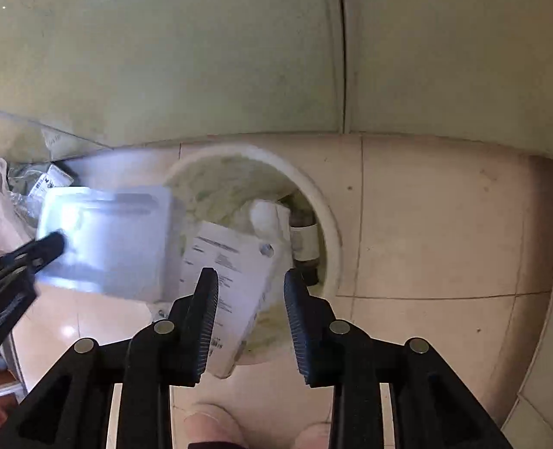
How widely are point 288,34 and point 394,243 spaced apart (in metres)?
0.272

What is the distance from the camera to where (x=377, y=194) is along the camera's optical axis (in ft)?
1.021

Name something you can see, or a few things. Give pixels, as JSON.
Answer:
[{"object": "bin", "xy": [321, 205]}, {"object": "tray", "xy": [113, 242]}, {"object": "printed label", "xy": [234, 272]}, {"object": "brown bottle", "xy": [303, 242]}]

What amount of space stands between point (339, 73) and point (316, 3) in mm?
65

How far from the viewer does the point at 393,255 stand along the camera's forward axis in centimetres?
31.1

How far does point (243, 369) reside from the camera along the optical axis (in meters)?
0.393

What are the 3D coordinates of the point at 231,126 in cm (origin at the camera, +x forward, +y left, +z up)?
(25.8, 4.6, 10.1)

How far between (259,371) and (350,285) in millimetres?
210

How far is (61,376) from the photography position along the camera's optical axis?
45 millimetres

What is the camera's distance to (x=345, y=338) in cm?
7.2

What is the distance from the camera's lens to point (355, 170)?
312 millimetres

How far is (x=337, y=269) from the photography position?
0.220 meters

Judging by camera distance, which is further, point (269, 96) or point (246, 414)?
point (246, 414)

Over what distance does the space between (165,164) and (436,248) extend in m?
0.405

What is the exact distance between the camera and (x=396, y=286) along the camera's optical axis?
31.2 centimetres

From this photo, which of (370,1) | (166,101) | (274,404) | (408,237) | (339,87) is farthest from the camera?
(274,404)

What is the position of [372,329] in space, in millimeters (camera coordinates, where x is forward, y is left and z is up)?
(325, -133, -143)

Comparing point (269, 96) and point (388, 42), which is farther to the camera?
point (269, 96)
